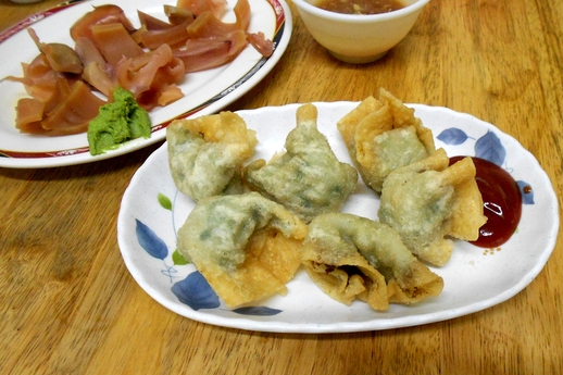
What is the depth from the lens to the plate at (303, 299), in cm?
29.5
